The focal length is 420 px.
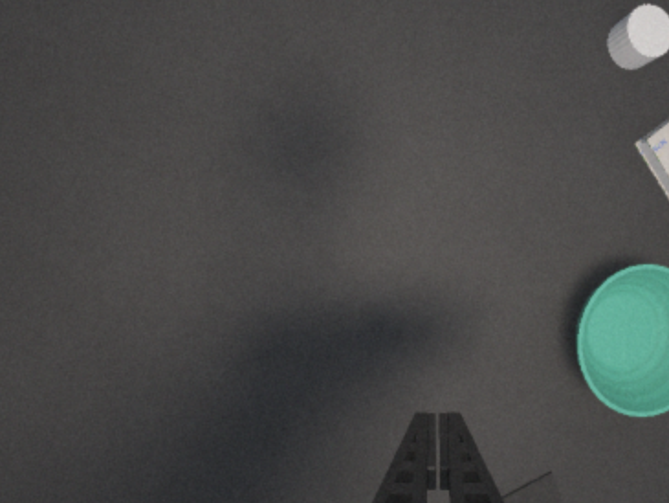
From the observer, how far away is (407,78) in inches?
11.13

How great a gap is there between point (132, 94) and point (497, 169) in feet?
0.789

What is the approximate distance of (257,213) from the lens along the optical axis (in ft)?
0.956

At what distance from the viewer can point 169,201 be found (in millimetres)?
294

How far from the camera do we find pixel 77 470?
30.3 centimetres

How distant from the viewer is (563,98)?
0.911ft

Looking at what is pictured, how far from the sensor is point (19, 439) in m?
0.303

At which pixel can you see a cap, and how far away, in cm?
[640, 37], 25.0 cm

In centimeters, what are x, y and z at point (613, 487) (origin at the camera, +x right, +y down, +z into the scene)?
(21.4, 18.1, 28.9)

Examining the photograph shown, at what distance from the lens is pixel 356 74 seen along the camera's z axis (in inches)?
11.20

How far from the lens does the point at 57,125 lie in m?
0.294

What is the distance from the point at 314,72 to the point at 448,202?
4.95 inches

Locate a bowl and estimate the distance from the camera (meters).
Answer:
[644, 340], 0.279 meters

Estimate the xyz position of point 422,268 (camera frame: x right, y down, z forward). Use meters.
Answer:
(0.064, 0.012, 0.288)
